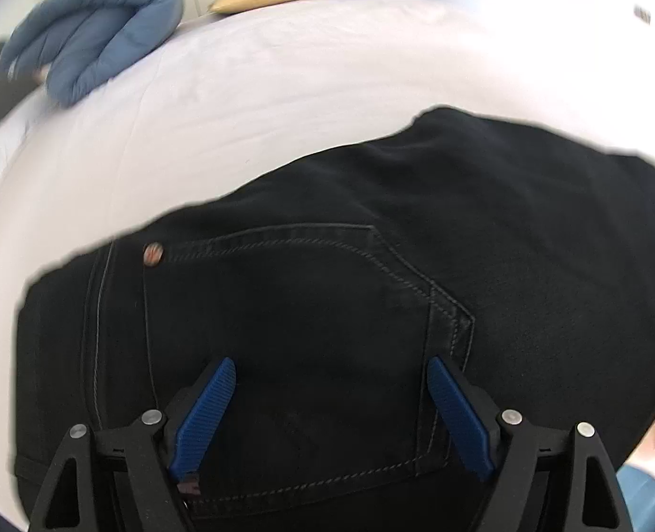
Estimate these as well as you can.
Tell me the depth offset from the copper rivet at (x=154, y=254) to the white bed sheet at (x=281, y=92). Use centimeters. Return JSON.

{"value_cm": 11.5}

What depth does the camera see the stitched back pocket at (x=305, y=310) at (centimeters)? Return JSON.

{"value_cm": 11.3}

Would you say the point at (x=144, y=67) or the point at (x=226, y=111) is farther from the camera? Return JSON.

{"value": "point at (x=144, y=67)"}

Which one is closer to the lens, the point at (x=84, y=246) or the point at (x=484, y=359), in this image? Return JSON.

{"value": "point at (x=484, y=359)"}

Distance of the point at (x=269, y=291) from camera < 25 cm? Return JSON.

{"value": true}

How far is the point at (x=455, y=190) from where the picture was taken (centimeters)? Return JSON.

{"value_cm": 13.7}

Could you tell me how far apart the stitched back pocket at (x=305, y=310) and the copper rivet at (x=154, y=254) really are (centimeters)? Return JSON.

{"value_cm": 8.3}

I want to know how far the point at (x=198, y=289) is from the white bed sheet at (x=281, y=92). Use centimeters. Return JSON.

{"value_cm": 21.6}

